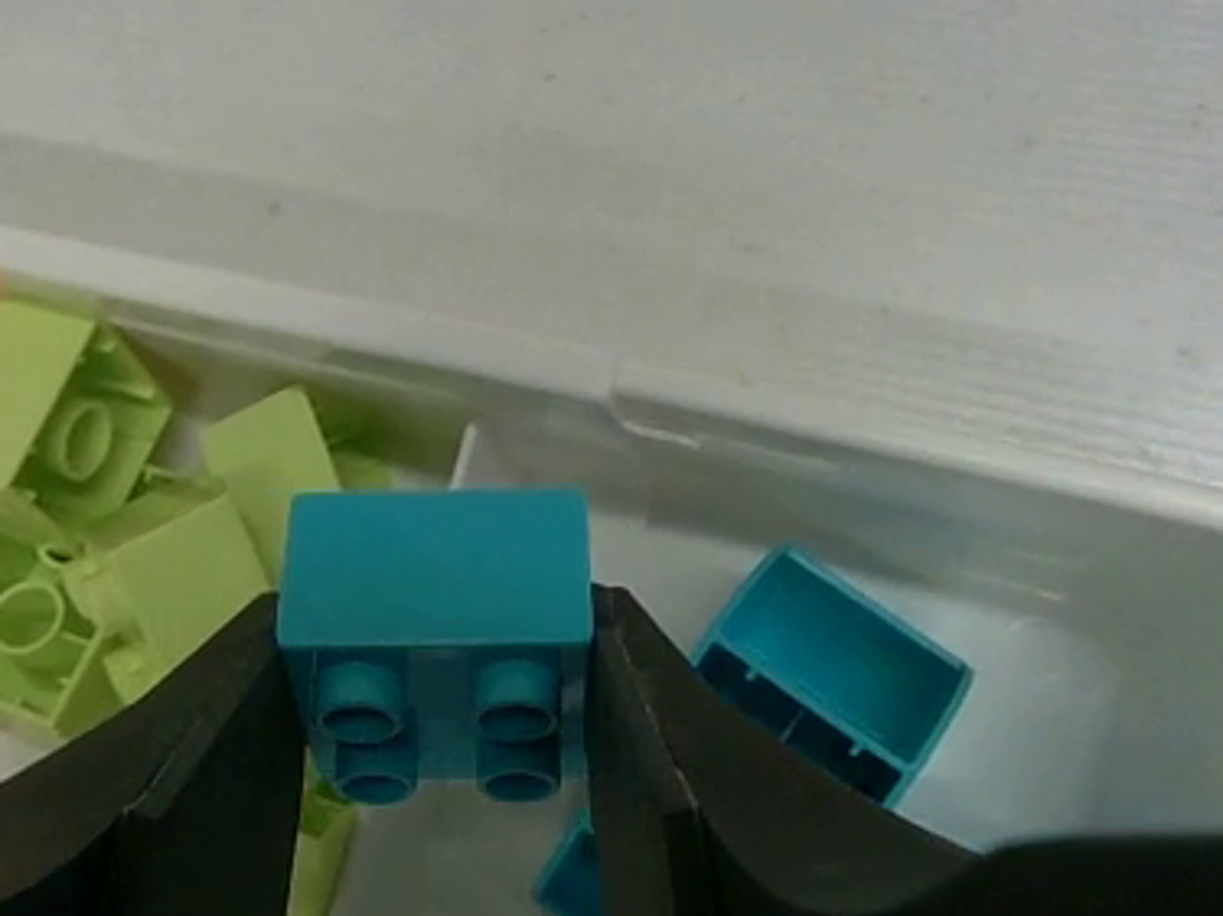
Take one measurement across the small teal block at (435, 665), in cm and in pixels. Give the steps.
Real span ≈ 3.3 cm
Endpoints: (432, 494), (438, 778)
Apparent span = √((438 - 432)² + (778 - 494)²) = 284 px
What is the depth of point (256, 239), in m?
0.248
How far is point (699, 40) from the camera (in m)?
0.233
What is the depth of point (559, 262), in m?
0.232
